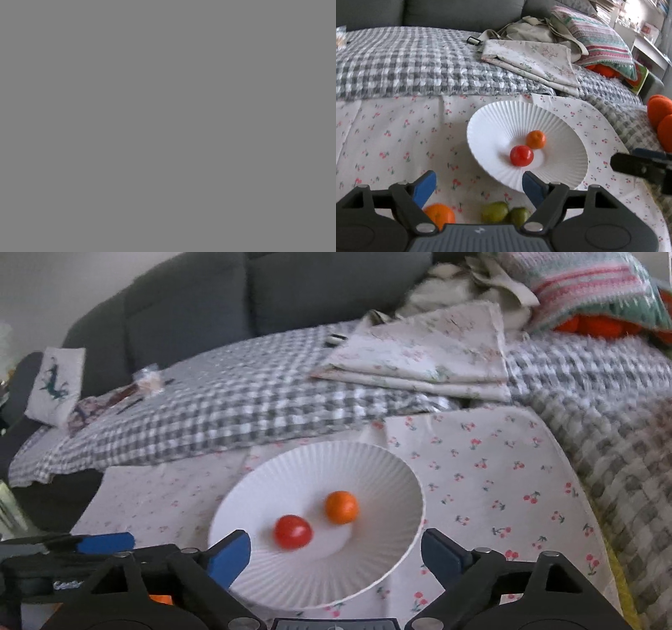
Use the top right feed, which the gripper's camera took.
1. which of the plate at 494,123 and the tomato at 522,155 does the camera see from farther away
plate
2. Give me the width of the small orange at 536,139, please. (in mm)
38
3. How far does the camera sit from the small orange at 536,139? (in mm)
309
